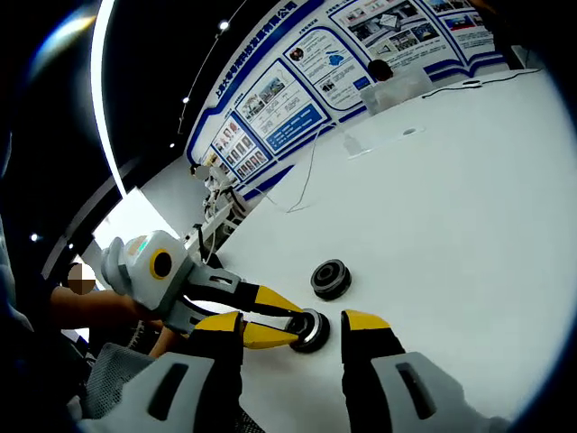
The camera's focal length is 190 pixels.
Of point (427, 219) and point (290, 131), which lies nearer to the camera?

point (427, 219)

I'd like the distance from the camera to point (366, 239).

0.7 feet

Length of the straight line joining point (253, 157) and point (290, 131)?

3.0 feet

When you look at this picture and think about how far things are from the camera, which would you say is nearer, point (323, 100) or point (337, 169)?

point (337, 169)

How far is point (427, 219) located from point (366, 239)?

0.3 feet

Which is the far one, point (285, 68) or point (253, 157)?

point (253, 157)

